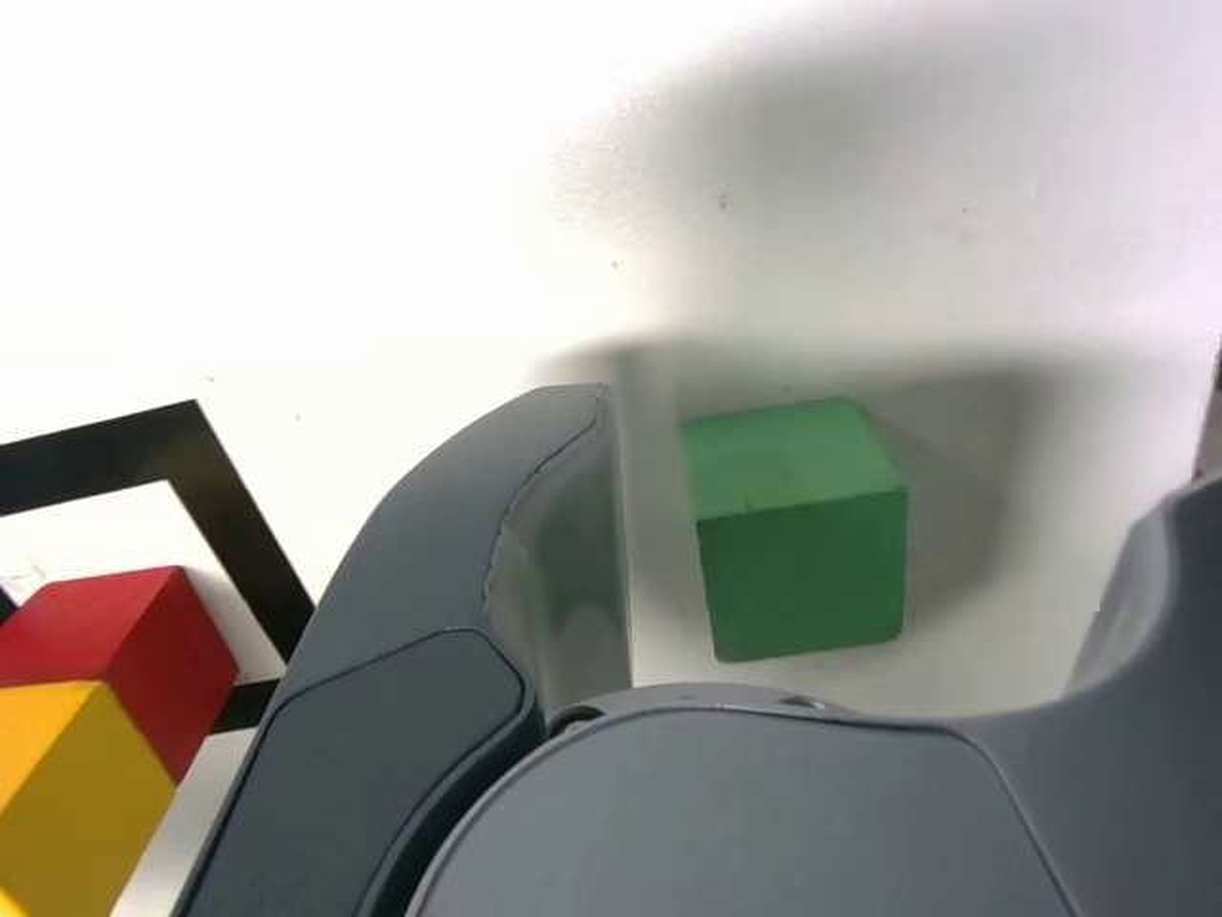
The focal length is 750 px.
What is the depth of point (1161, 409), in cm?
17.5
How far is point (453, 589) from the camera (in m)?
0.082
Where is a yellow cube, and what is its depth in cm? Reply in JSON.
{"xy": [67, 784], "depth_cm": 15.2}
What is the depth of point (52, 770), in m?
0.149
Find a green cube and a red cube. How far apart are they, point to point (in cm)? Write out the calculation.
Green cube: at (791, 528), depth: about 14.2 cm
Red cube: at (113, 633), depth: about 17.6 cm
Offset across the image: about 15.5 cm
Depth offset = 17.6 - 14.2 = 3.4 cm
Distance = sqrt(offset across the image^2 + depth offset^2) = sqrt(15.5^2 + 3.4^2) = 15.9 cm
